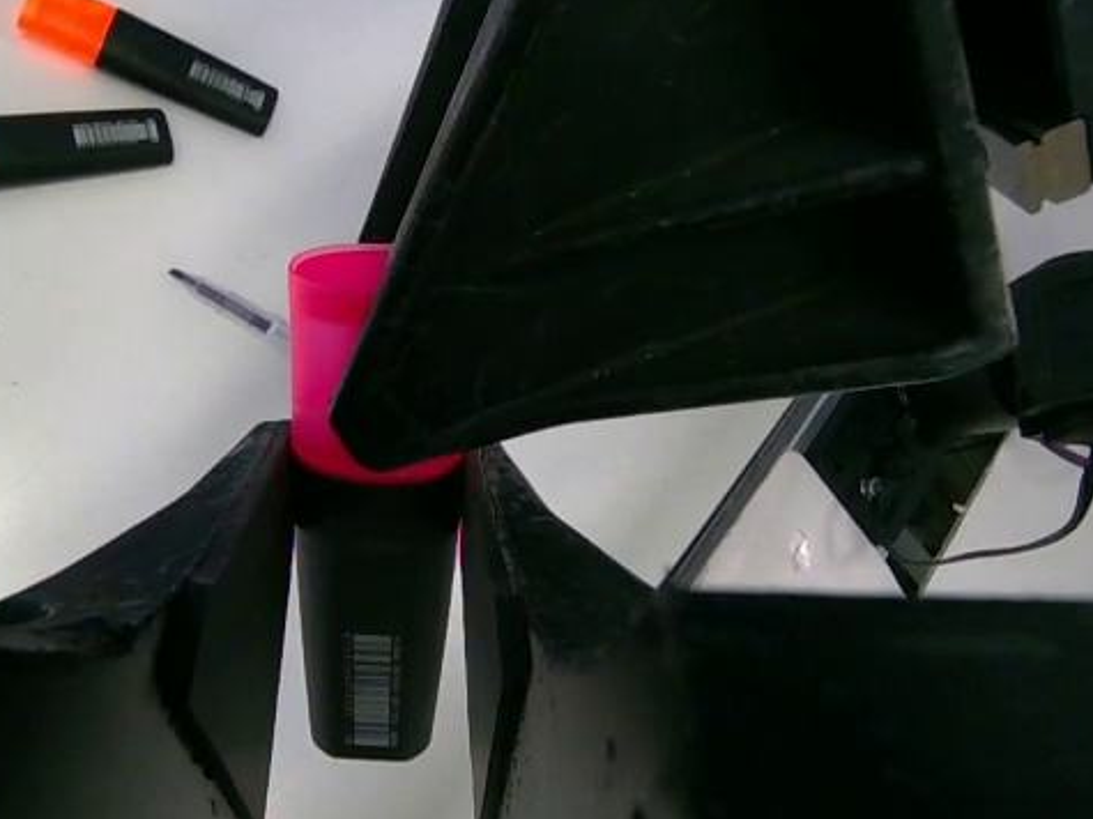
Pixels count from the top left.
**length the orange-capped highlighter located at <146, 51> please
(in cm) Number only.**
10.4

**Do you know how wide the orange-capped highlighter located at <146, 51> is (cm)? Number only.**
2.5

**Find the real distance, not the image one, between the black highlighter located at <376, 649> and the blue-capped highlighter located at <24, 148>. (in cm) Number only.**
26.2

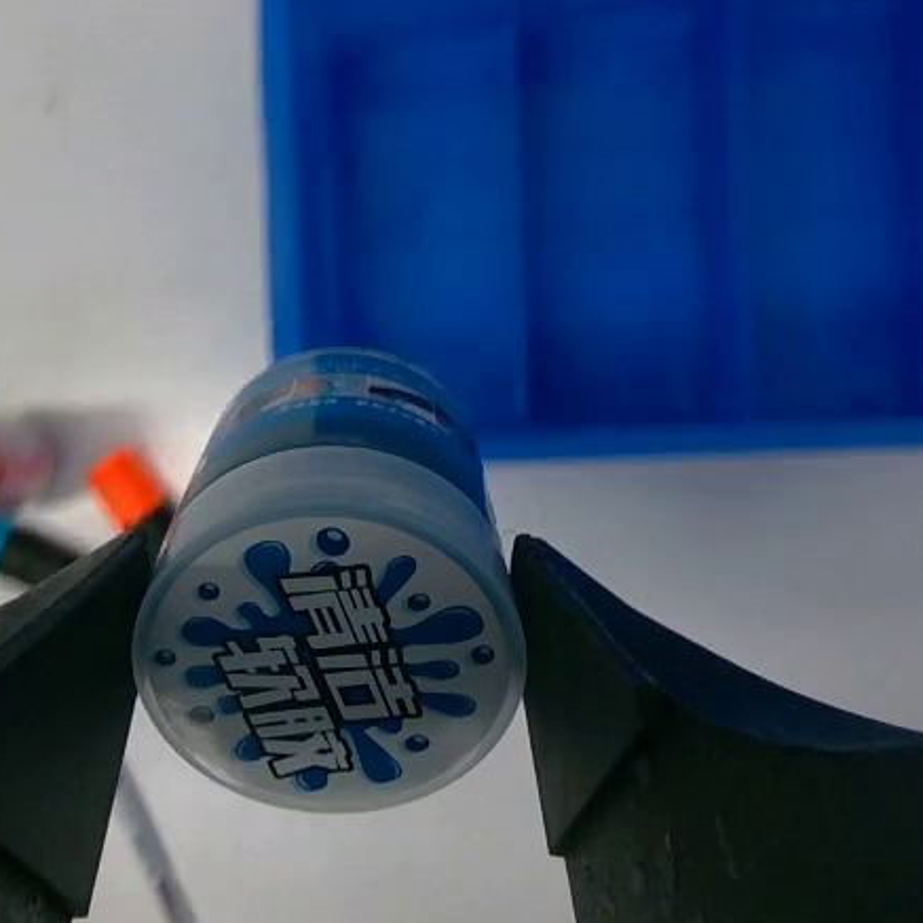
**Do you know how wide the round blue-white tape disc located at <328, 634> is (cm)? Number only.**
5.9

